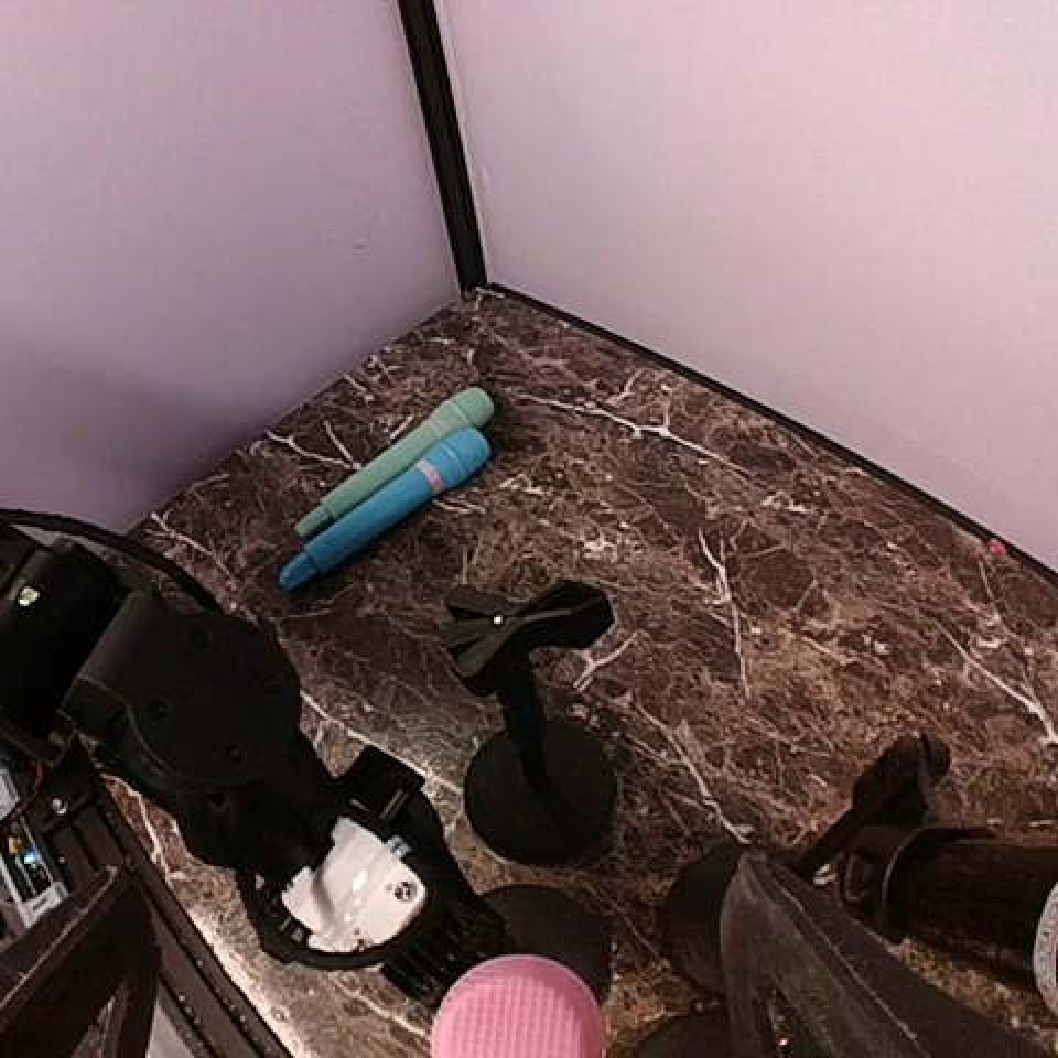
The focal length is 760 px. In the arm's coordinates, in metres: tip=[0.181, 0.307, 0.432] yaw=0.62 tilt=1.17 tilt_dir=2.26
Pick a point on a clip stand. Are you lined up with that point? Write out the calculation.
Clip stand: pixel (538, 783)
Where the gripper would land if it went straight down: (497, 985)
Offset right in the image ~ 0.004 m
Offset up in the image ~ 0.178 m
Image right, in the arm's axes = (cos(yaw), sin(yaw)) = (cos(0.62), sin(0.62)) = (0.814, 0.581)
Image up, in the arm's axes = (-sin(yaw), cos(yaw)) = (-0.581, 0.814)
Move = offset right * image right + offset up * image up = 0.004 * (0.814, 0.581) + 0.178 * (-0.581, 0.814) = (-0.100, 0.147) m
Goal = tip + move = (0.181, 0.307) + (-0.100, 0.147) = (0.081, 0.454) m
Length of the move = sqrt((-0.100)**2 + 0.147**2) = 0.178 m
Lined up (within 0.02 m)? 0.178 >= 0.02, so no
